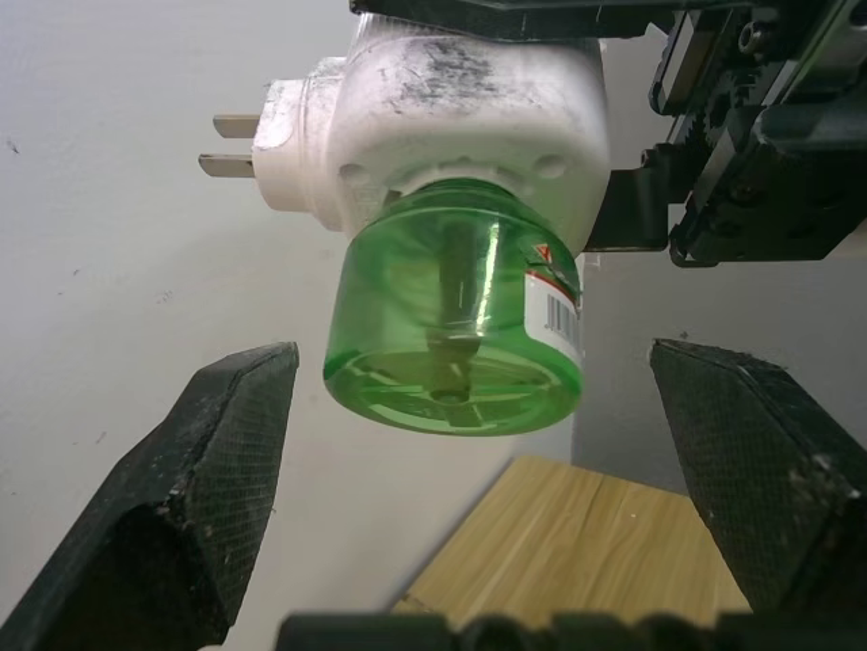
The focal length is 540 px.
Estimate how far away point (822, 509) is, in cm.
6.1
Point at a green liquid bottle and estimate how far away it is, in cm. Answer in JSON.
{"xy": [453, 339], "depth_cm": 7.8}
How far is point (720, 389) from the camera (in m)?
0.083
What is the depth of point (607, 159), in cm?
9.6
